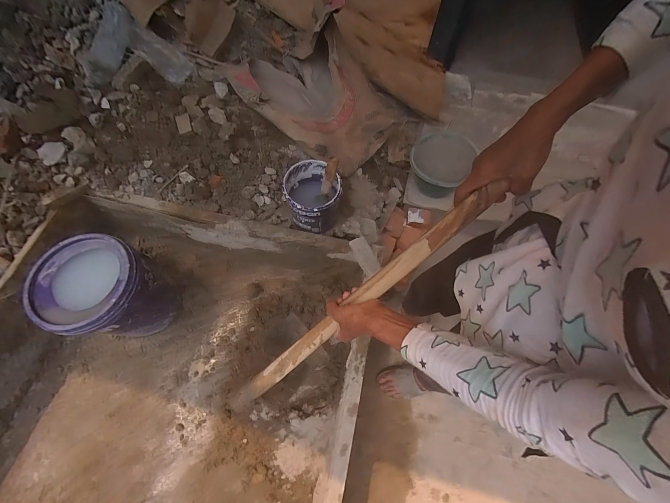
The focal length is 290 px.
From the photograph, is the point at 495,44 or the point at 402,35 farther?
the point at 495,44

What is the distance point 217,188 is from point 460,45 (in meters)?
1.459

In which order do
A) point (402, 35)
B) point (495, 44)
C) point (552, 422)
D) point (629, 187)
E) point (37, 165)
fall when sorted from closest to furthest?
1. point (629, 187)
2. point (552, 422)
3. point (37, 165)
4. point (402, 35)
5. point (495, 44)

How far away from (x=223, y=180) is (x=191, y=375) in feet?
2.438

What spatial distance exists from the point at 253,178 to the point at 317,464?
0.990m

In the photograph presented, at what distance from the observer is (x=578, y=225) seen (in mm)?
291

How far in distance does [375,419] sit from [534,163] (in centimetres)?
98.7

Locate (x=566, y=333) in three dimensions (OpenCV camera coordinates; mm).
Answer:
(232, 82, 286)

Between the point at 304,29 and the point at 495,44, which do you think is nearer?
the point at 304,29

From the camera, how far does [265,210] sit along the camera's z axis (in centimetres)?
102.4

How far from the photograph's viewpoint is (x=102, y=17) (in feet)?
3.244

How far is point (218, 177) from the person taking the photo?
1.069 metres

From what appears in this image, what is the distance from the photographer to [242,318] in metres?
1.170

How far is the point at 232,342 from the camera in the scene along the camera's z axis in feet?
3.729

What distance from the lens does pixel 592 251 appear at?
240mm

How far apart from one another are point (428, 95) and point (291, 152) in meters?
0.886

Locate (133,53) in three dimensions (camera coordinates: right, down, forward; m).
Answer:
(-0.721, -0.703, 1.016)

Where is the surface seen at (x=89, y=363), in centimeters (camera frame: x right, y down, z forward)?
(-93.1, 42.4, 107.9)

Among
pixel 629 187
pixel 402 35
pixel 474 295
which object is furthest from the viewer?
pixel 402 35

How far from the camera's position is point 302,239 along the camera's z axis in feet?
3.271

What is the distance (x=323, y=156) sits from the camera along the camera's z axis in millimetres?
1066

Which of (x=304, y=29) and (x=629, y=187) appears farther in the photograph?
(x=304, y=29)

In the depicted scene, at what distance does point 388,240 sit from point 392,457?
2.586ft
